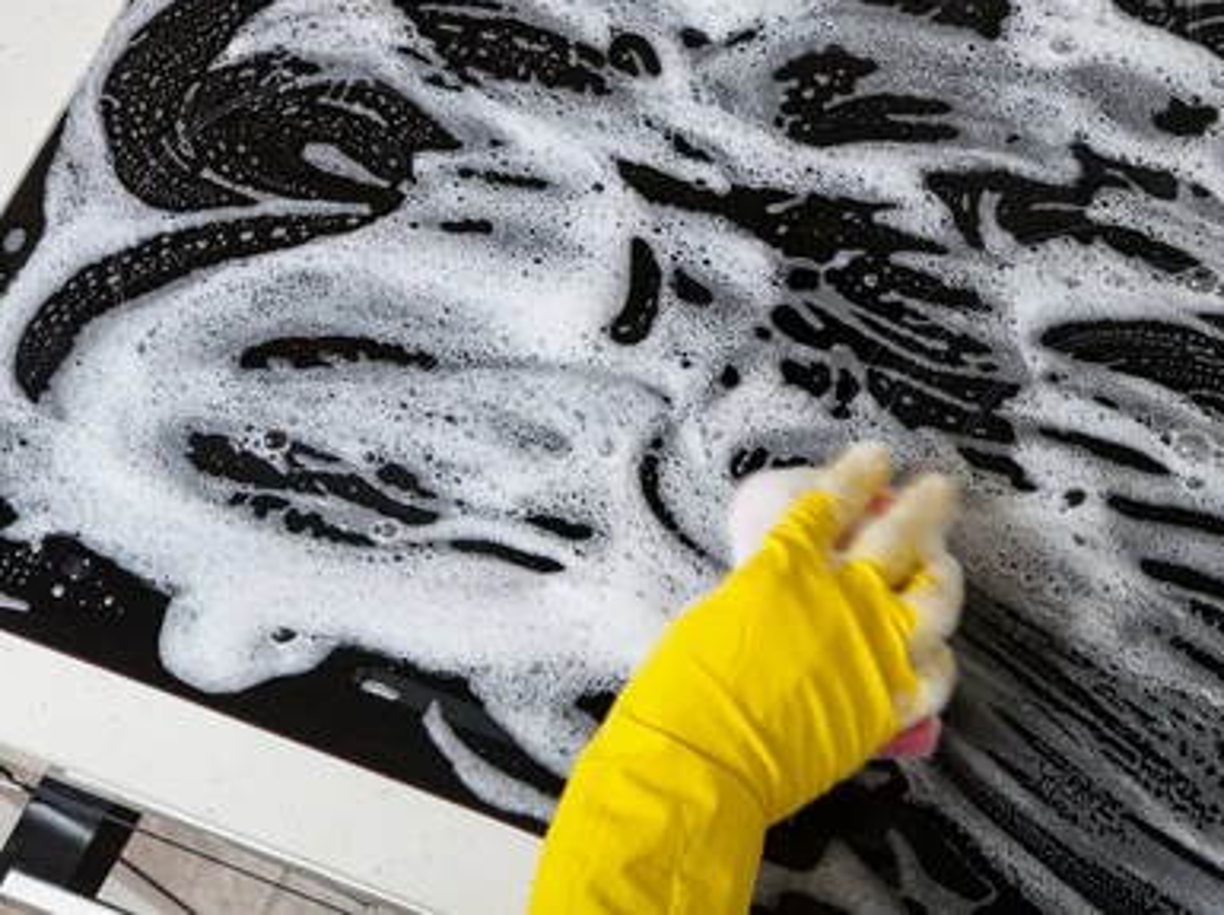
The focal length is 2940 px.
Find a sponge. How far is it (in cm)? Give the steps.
Location: (751, 538)
Opposite edges: (748, 478), (926, 757)
Apparent size = √((926 - 748)² + (757 - 478)²) = 331 px
Physical size ≈ 11.3 cm
Distance from the camera = focal length × physical size / apparent size = 2940 × 11.3 / 331 = 100.4 cm
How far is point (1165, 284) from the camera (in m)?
1.038
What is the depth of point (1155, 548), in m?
1.015
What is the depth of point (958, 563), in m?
1.001
